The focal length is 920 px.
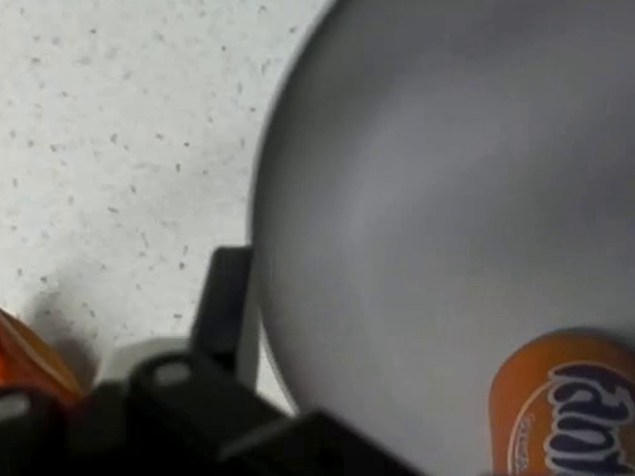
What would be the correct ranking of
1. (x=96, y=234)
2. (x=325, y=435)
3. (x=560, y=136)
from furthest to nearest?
(x=96, y=234)
(x=560, y=136)
(x=325, y=435)

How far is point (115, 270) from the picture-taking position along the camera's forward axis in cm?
32.6

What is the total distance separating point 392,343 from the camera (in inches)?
12.72

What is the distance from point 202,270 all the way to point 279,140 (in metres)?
0.057

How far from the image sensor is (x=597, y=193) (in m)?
0.297

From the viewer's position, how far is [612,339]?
315 mm

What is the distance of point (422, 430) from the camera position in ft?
1.090

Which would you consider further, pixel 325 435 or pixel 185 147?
pixel 185 147

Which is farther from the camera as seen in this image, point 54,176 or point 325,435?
point 54,176

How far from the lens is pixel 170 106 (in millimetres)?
301

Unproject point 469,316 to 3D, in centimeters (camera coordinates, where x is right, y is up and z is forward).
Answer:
(5.2, -2.7, 31.7)

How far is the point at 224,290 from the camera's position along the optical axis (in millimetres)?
140

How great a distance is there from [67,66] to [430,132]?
12.0 centimetres

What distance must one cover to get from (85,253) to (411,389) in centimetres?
12.4

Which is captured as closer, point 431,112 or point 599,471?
point 599,471

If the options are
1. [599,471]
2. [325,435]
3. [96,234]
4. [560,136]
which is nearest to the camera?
[325,435]

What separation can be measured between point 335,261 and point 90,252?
8.6 cm

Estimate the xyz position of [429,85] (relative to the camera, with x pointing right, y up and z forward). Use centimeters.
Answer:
(3.5, 4.9, 28.9)

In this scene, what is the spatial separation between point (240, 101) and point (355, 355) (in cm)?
9.7

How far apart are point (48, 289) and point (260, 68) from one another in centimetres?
11.2

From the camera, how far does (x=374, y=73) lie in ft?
0.943

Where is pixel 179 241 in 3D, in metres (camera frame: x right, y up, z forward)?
(-0.047, -0.001, 0.319)

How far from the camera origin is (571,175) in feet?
0.969
